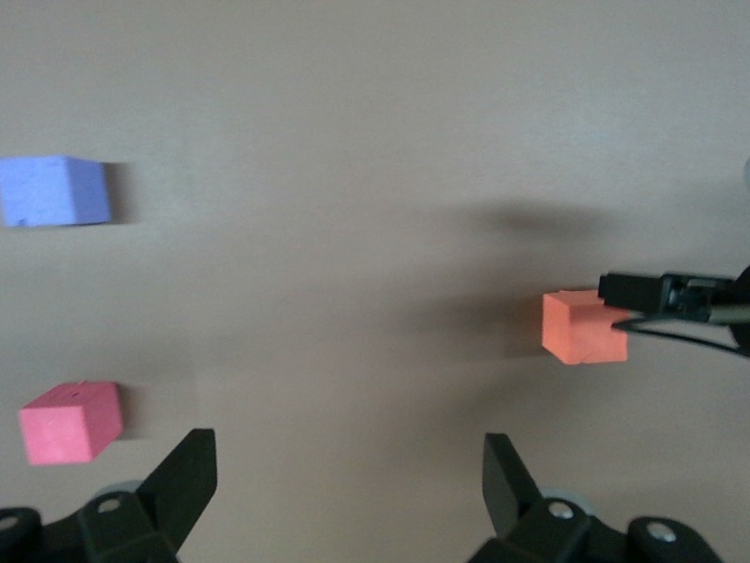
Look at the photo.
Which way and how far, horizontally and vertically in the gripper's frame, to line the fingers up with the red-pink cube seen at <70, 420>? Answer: 287 mm to the left, 90 mm down
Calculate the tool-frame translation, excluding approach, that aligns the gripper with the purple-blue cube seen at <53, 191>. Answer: 275 mm to the left, 125 mm up
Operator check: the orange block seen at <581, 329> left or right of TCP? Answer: right
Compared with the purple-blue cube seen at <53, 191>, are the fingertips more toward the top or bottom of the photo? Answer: bottom
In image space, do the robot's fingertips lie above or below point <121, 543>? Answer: above
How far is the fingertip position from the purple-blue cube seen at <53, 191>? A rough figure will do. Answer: 386 mm
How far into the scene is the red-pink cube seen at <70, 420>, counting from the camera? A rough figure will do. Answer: 434 mm
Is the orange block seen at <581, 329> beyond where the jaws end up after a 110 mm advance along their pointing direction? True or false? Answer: true
